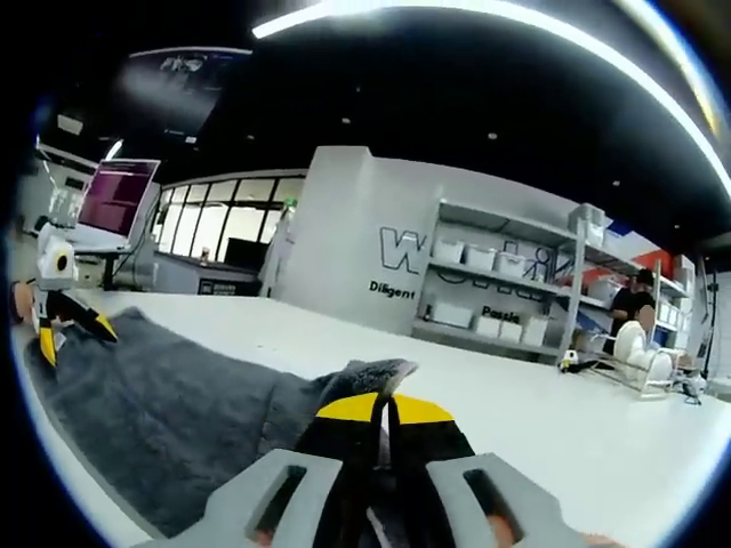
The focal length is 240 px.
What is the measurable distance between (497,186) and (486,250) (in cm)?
108.6

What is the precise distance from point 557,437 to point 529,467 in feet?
0.413

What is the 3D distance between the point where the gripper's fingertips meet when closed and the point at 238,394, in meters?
0.235

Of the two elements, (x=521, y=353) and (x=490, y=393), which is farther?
(x=521, y=353)

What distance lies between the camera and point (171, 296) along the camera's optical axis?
1.861 ft

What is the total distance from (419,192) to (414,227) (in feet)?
1.533

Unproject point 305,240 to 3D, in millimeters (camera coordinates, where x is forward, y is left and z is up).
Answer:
(2750, 880, 542)

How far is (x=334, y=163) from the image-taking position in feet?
8.990

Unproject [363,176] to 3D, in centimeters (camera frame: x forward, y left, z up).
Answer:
(274.9, 19.4, 134.2)

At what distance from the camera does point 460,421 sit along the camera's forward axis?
0.318m

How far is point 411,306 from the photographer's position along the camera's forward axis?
2.688 meters

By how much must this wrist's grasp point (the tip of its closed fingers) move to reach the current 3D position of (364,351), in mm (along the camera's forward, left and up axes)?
(512, 51, -121)

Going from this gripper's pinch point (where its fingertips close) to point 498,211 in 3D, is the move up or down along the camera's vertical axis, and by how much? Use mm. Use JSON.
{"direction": "up", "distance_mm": 753}

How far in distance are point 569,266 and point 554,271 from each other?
0.838ft

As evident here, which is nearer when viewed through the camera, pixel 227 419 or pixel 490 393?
pixel 227 419

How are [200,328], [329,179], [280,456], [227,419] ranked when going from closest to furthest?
[280,456]
[227,419]
[200,328]
[329,179]

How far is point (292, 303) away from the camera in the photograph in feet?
8.956

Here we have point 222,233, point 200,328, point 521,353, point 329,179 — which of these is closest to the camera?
point 200,328

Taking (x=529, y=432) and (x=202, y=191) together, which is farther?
(x=202, y=191)

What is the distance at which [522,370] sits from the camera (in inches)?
28.04

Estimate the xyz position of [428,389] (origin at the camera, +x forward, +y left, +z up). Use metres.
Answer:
(0.439, -0.097, -0.204)

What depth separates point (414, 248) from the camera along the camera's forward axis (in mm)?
2725

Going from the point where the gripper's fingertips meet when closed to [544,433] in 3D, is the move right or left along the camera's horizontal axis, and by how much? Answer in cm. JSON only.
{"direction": "right", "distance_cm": 25.9}

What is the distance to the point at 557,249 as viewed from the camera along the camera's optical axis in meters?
2.334

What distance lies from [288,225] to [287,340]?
2.452 m

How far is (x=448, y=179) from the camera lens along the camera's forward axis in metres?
2.700

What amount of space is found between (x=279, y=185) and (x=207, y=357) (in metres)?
4.223
